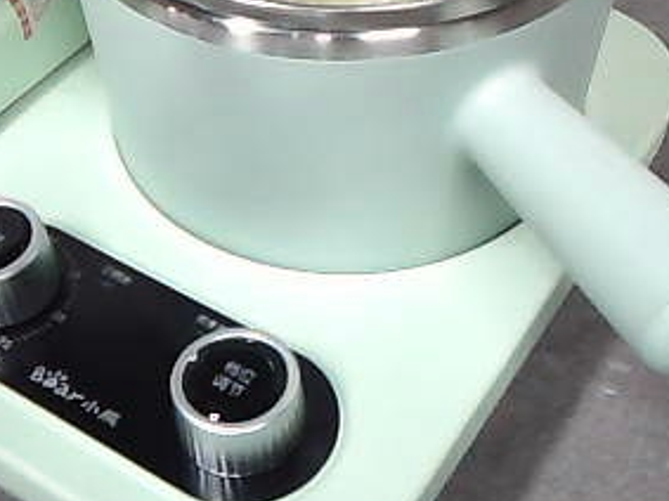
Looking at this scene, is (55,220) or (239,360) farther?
(55,220)

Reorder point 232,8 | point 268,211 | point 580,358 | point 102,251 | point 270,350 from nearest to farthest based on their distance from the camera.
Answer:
point 232,8 → point 270,350 → point 268,211 → point 102,251 → point 580,358

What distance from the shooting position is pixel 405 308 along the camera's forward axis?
11.90 inches

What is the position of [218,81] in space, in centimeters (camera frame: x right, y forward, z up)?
(-2.9, 26.4, 4.2)

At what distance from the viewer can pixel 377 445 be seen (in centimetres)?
27.2

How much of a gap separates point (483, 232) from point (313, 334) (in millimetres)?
59

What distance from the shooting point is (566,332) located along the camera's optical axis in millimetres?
365

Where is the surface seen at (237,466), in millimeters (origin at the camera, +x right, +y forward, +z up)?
(-24, 260, -54)

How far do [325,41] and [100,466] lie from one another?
0.119 metres

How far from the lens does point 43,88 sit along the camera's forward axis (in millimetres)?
362

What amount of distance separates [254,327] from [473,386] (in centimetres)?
6.3

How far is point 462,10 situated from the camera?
24.7 cm

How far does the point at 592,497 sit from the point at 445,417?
0.074 meters

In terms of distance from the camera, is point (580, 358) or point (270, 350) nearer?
point (270, 350)

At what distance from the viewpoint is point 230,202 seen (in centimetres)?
29.8

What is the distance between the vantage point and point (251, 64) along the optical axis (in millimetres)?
256

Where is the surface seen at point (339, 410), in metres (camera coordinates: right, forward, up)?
(0.001, 0.277, -0.042)

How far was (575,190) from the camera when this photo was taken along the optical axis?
247mm

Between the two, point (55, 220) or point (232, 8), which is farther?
point (55, 220)

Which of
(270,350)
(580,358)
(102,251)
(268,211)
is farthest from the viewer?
(580,358)

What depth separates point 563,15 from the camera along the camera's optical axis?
26.5cm

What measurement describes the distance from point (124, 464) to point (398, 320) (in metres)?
0.086

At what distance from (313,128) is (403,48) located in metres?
0.032
